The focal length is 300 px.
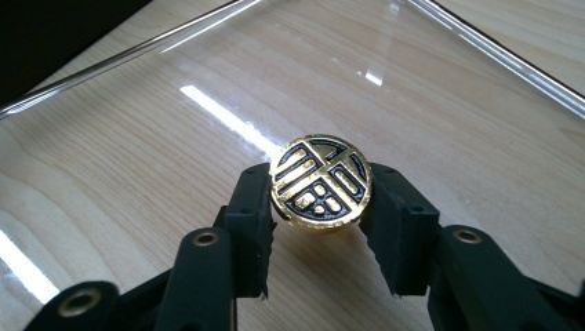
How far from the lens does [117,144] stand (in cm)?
14.7

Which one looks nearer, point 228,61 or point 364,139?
point 364,139

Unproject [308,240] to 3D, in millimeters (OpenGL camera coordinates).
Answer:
(7, -30, -120)

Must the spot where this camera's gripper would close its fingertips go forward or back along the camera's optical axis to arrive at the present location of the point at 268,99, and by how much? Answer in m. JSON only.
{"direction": "forward", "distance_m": 0.041}

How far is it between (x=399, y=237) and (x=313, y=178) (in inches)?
1.08

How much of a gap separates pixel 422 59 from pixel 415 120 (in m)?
0.040

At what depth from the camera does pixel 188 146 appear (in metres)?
0.144

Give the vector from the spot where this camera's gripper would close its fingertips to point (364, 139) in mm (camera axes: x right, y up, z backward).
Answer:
(25, 18, -27)

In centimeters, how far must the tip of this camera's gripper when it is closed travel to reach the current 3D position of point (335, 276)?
3.7

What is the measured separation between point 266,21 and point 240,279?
0.514 feet

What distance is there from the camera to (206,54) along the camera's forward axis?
17.0 centimetres

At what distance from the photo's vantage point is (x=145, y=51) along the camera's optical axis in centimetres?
17.5

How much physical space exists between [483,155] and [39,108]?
225 mm

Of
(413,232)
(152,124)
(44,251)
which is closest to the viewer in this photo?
(413,232)

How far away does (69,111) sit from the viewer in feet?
0.521

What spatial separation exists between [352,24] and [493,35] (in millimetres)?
77

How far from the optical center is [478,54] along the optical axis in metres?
0.158

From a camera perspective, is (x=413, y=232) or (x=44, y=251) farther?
(x=44, y=251)

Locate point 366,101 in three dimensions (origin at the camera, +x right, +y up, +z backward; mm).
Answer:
(37, 32, -149)

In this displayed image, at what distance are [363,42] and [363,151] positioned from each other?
7.0 cm

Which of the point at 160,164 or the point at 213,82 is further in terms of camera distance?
the point at 213,82

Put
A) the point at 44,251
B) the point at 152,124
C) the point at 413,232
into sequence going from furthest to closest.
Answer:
the point at 152,124, the point at 44,251, the point at 413,232

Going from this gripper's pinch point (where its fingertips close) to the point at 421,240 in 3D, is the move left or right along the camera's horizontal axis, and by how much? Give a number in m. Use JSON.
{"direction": "right", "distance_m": 0.022}

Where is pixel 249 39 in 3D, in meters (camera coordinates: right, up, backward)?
(-0.025, 0.073, -0.174)

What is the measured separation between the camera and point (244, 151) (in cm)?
14.1

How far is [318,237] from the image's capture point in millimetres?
120

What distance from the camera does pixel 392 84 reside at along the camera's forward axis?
0.152 meters
